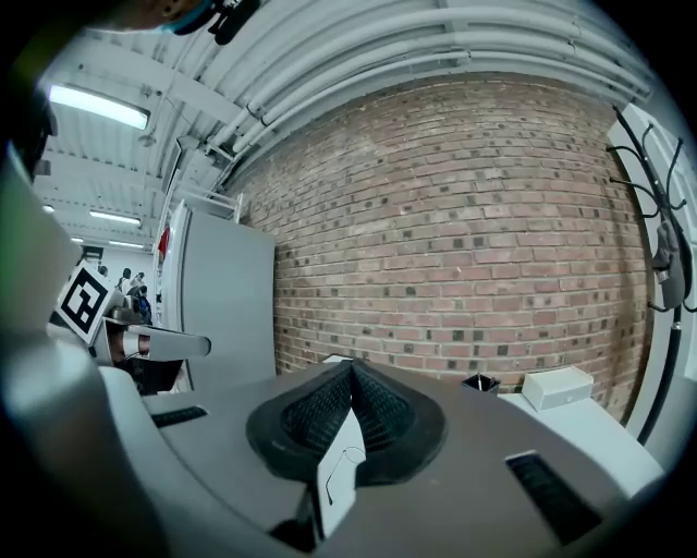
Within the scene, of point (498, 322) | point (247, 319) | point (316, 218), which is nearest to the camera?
point (498, 322)

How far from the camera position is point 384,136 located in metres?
0.738

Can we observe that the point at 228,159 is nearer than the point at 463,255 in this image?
No

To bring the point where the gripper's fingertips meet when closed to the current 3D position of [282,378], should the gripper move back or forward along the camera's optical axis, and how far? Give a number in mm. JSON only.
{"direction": "back", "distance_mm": 28}

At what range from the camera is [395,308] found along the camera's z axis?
0.669 metres

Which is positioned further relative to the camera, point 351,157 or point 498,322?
point 351,157

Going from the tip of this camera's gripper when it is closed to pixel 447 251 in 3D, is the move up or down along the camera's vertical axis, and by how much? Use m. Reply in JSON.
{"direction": "up", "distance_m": 0.162}

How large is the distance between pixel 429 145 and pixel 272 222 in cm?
108.6

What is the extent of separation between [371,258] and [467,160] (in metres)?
0.636

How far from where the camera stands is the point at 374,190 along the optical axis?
0.748m

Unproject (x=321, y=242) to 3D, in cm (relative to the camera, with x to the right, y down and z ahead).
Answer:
(-16.1, -19.7, 86.9)

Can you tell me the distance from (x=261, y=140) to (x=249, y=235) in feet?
4.485

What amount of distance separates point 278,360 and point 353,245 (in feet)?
2.889

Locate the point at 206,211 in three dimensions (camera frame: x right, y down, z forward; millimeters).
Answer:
(-1311, -606, 1143)

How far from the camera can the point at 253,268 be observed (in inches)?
32.14

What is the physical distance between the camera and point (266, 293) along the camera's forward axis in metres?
0.884

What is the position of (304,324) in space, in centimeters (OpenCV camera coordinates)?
(-26.5, 25.5, 89.0)

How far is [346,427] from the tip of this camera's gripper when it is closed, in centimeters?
48.1

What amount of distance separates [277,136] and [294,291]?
1.564 meters

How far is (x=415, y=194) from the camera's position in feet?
2.149

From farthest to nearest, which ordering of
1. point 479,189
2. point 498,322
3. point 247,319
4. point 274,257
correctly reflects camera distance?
point 274,257, point 247,319, point 479,189, point 498,322

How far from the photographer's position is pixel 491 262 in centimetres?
50.9

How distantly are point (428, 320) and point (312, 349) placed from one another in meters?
0.618

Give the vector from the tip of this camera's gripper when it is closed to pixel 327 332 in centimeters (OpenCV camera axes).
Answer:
(-11.7, 22.3, 70.8)

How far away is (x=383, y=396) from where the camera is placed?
76 mm

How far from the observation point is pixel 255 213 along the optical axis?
123.4 cm
